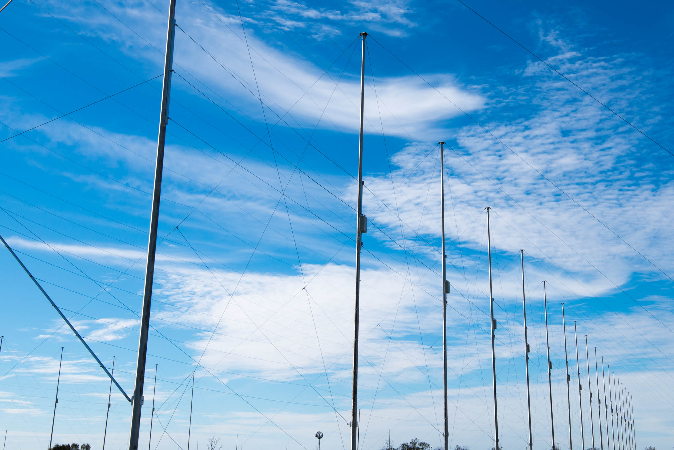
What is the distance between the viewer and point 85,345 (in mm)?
18821

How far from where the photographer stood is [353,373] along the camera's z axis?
32827 millimetres

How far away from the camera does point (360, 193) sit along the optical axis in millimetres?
36066

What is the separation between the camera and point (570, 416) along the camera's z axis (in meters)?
75.0

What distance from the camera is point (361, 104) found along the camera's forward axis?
3756cm

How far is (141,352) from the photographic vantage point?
65.9 feet

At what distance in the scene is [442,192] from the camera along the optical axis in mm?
46437
